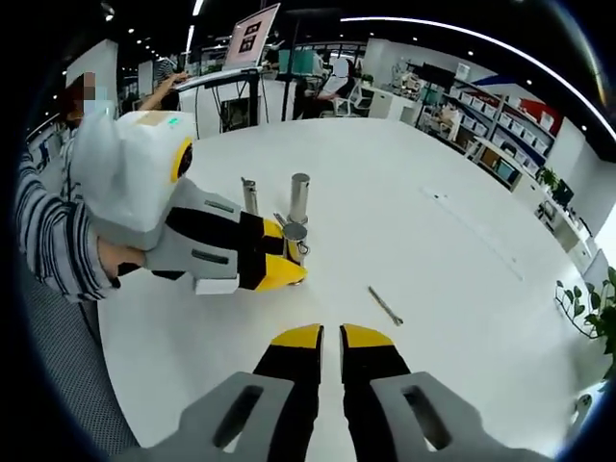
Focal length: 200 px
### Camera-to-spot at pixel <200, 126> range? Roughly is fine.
around 58 in

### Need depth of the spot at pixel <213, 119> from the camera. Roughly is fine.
around 59 in

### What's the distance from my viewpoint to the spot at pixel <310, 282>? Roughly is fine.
around 8 in

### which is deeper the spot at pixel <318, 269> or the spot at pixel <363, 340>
the spot at pixel <318, 269>

